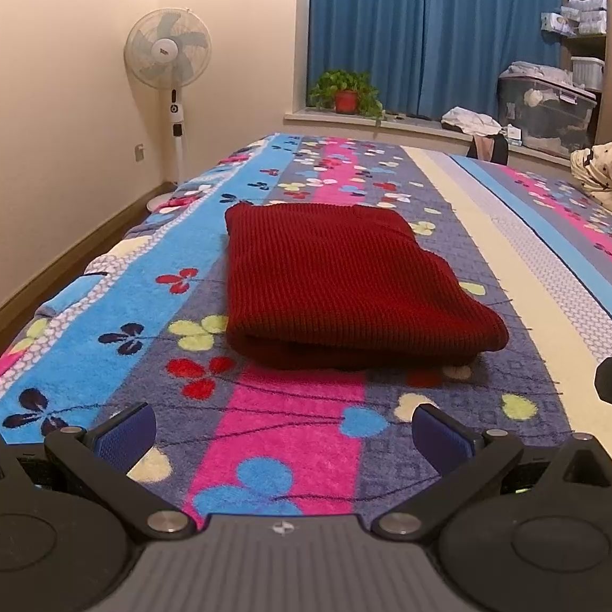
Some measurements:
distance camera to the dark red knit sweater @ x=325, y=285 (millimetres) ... 372
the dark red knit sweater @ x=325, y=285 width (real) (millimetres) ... 235
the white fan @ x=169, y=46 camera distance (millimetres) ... 1526
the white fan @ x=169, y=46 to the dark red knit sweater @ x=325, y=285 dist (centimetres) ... 180.7
